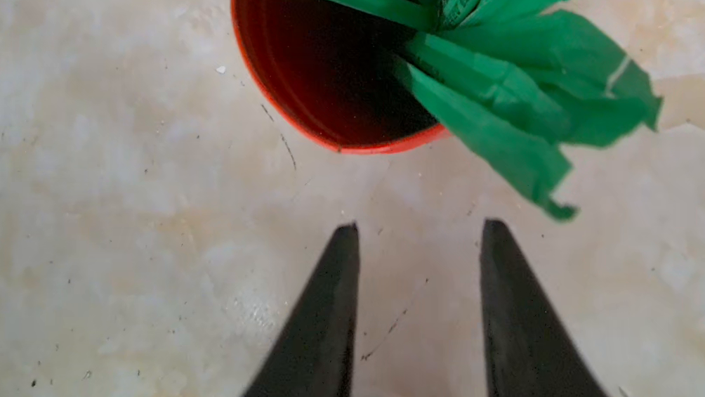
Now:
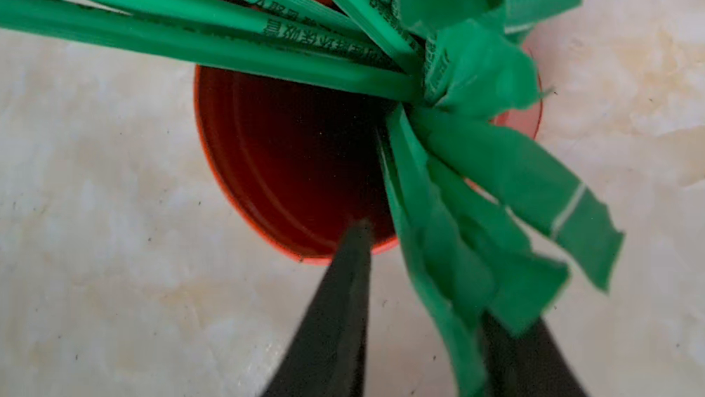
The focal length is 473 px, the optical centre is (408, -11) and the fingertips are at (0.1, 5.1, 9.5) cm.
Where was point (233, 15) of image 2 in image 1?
out of view
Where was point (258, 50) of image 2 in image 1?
out of view
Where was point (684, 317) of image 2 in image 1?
[660, 244]
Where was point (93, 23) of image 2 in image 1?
out of view
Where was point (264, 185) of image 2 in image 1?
[289, 93]
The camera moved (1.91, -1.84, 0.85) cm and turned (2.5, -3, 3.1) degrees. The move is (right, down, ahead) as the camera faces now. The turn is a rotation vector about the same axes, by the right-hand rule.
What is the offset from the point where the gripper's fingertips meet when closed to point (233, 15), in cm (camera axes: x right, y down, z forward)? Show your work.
Same point in image 1: out of view, so can't triangulate
Depth by eye: about 15.8 cm
Right of the camera = (x - centre x) * depth / focal length = (233 - 408) * 15.8 / 473 = -5.8 cm
Down from the camera = (y - centre y) * depth / focal length = (15 - (-11)) * 15.8 / 473 = 0.9 cm
From the fingertips = (right, down, depth) - fingertips = (-5.8, 0.9, 15.8) - (0.1, 5.1, 9.5) = (-5.9, -4.2, 6.3) cm
Would closing now pinch that exact spot? no
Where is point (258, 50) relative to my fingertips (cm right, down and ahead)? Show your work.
Same point in image 1: out of view, so can't triangulate
Depth by eye: about 16.0 cm
Right of the camera: about -5.1 cm
Down from the camera: about 1.9 cm
From the fingertips = (right, down, depth) - fingertips = (-5.1, 1.9, 16.0) - (0.1, 5.1, 9.5) = (-5.2, -3.2, 6.5) cm
Would closing now pinch that exact spot? no
